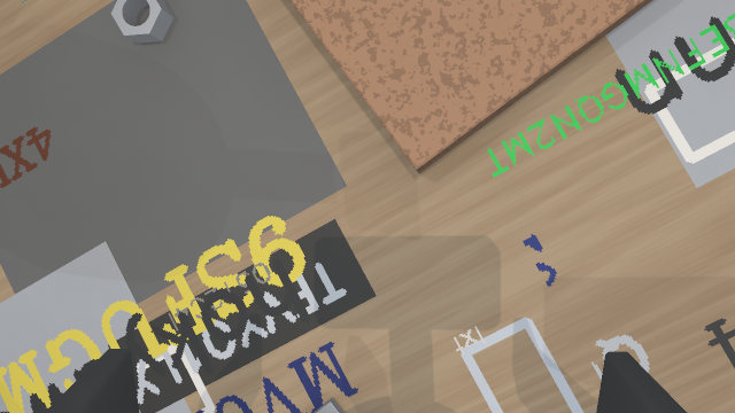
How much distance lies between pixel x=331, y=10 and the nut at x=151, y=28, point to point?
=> 0.079 metres
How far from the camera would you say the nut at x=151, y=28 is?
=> 0.213 metres
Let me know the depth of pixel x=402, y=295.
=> 0.208 metres
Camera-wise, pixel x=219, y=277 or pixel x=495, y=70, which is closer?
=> Pixel x=495, y=70
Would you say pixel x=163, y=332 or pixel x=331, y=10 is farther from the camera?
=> Pixel x=163, y=332
